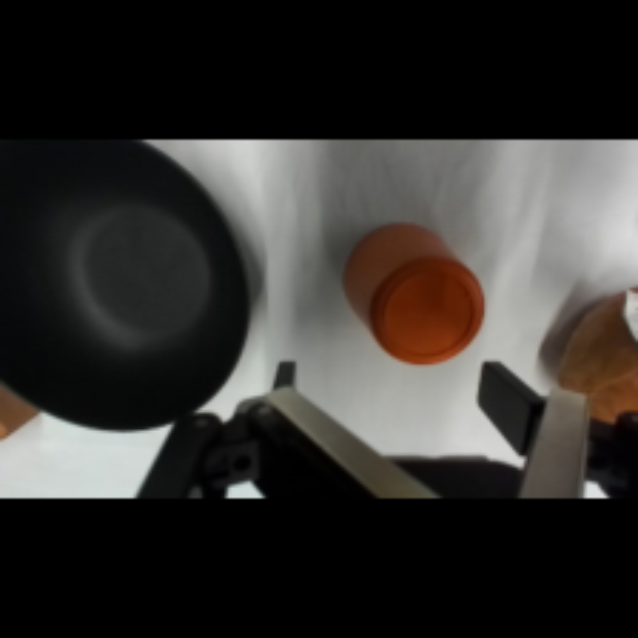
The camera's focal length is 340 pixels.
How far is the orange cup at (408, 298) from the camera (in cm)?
16.5
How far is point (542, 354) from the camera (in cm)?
26.3
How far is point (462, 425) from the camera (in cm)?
28.4
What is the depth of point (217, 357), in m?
0.231
